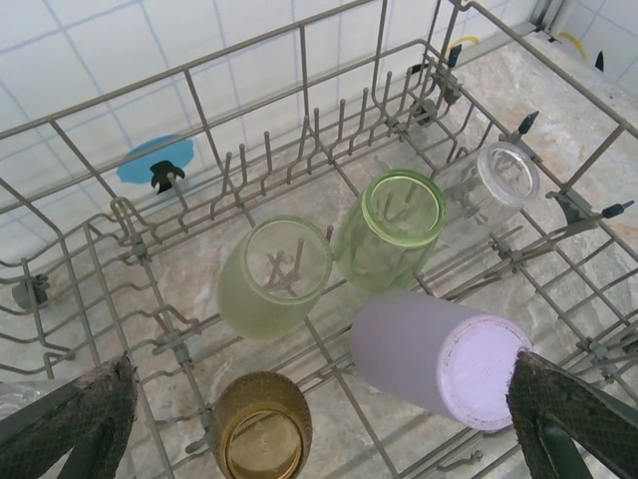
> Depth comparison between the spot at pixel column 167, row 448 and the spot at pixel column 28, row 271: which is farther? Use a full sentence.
Out of the spot at pixel column 167, row 448 and the spot at pixel column 28, row 271, the one further from the camera is the spot at pixel column 28, row 271.
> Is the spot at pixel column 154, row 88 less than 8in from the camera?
No.
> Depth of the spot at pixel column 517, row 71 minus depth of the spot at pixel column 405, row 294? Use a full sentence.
How much farther the spot at pixel column 517, row 71 is than the spot at pixel column 405, row 294 from the camera: 10.1in.
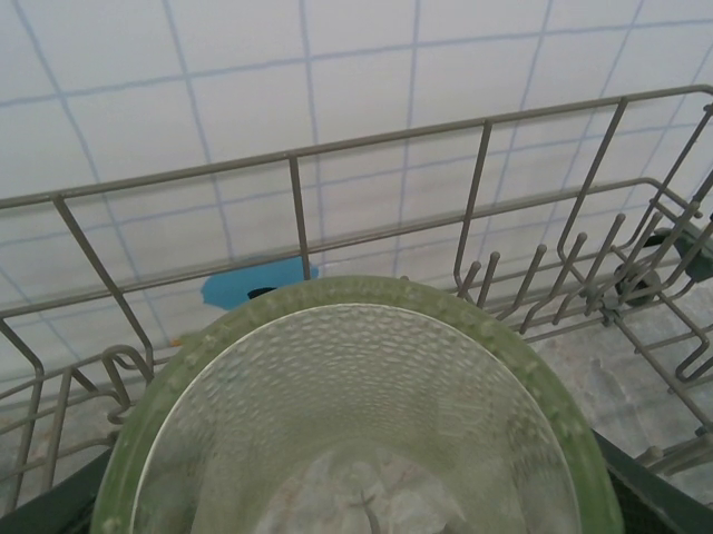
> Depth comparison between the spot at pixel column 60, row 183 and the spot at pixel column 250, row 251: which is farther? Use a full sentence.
Out of the spot at pixel column 60, row 183 and the spot at pixel column 250, row 251, the one further from the camera is the spot at pixel column 250, row 251.
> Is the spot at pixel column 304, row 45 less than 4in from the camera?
No.
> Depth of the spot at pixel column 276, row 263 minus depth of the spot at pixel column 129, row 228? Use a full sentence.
How much farther the spot at pixel column 276, row 263 is than the spot at pixel column 129, row 228 from the camera: 2.0in.
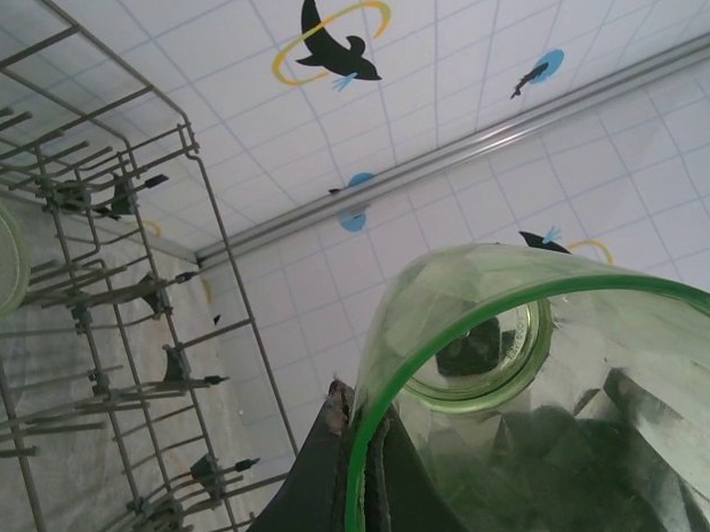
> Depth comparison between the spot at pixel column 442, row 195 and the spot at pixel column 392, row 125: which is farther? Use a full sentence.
Out of the spot at pixel column 442, row 195 and the spot at pixel column 392, row 125, the one further from the camera is the spot at pixel column 442, row 195.
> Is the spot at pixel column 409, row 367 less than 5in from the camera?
Yes.
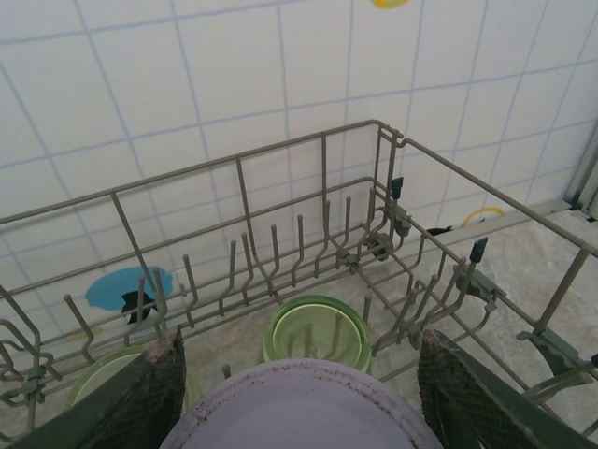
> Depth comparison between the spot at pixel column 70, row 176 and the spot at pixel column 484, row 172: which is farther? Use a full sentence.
Out of the spot at pixel column 70, row 176 and the spot at pixel column 484, row 172, the one further from the camera is the spot at pixel column 484, row 172.
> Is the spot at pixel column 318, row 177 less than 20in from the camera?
Yes.
